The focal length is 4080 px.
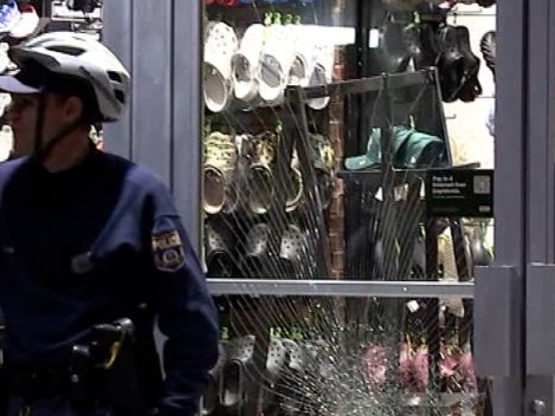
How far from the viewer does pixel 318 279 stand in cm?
1220

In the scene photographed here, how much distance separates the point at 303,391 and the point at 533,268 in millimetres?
1061

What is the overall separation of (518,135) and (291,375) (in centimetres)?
118

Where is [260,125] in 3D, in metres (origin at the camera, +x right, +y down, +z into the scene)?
(-0.05, -0.25, 12.40)

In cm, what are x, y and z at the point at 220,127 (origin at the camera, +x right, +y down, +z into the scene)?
(-17, -25, 1239)

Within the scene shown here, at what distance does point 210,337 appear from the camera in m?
10.1

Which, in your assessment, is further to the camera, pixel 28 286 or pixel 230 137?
pixel 230 137

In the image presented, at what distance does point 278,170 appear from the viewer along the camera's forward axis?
40.6 feet

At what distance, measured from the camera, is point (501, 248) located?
11.6 m

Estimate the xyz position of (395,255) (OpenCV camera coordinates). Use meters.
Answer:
(0.35, 0.14, 12.05)

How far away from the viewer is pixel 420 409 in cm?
1195

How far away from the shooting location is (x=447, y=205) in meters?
11.8

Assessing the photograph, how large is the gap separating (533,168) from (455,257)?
1.56 feet

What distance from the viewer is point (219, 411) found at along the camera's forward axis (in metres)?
12.3

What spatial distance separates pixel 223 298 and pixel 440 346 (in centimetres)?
78

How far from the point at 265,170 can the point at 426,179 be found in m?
0.66

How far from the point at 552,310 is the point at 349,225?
3.32 feet

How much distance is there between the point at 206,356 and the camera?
396 inches

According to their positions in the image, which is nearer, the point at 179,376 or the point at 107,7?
the point at 179,376

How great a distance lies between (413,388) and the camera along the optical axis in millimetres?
11979

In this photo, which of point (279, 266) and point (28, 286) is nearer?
point (28, 286)
